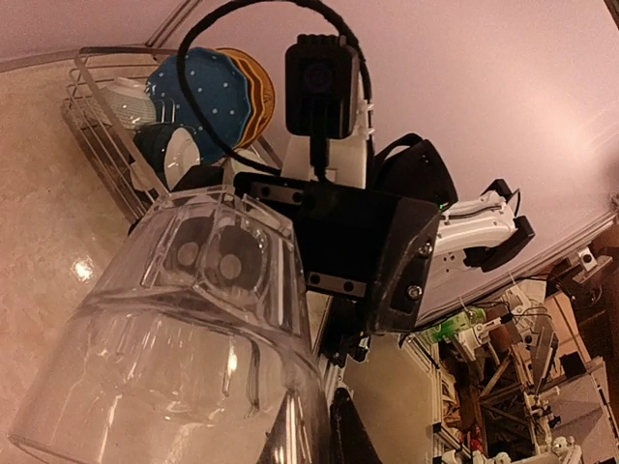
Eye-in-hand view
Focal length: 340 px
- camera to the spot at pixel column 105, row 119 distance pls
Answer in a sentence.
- I'd estimate 38.1 centimetres.
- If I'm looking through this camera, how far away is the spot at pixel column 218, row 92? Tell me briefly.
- Approximately 49.5 centimetres.
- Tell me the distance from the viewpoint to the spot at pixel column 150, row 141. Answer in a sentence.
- Its depth is about 38.0 centimetres.
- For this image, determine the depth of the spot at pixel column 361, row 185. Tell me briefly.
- Roughly 18.9 centimetres from the viewpoint.
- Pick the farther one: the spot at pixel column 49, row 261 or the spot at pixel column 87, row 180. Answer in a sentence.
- The farther one is the spot at pixel column 87, row 180.
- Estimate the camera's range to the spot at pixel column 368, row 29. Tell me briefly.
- About 61.6 centimetres.
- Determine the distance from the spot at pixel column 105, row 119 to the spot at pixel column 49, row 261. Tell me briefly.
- Looks like 19.9 centimetres.
